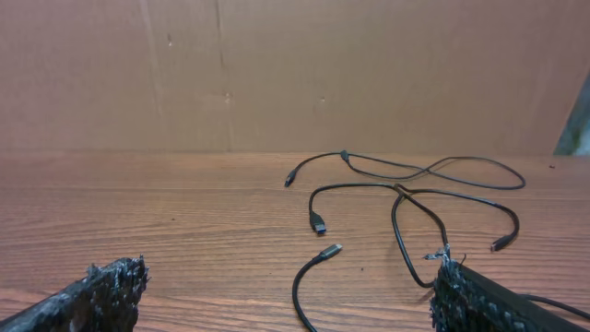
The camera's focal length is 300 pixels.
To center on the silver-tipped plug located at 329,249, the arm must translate right.
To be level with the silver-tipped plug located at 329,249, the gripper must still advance 214 mm.
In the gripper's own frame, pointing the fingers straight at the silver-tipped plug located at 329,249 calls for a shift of 43 mm right and 172 mm down.
